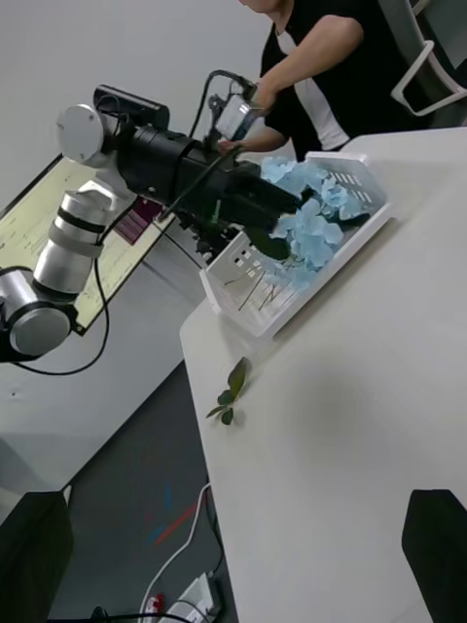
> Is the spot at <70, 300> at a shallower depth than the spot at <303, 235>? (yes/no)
Yes.
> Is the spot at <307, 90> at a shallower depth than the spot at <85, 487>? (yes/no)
Yes.
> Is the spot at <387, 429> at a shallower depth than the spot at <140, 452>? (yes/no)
Yes.
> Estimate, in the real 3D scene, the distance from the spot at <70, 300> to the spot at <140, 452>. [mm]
2188
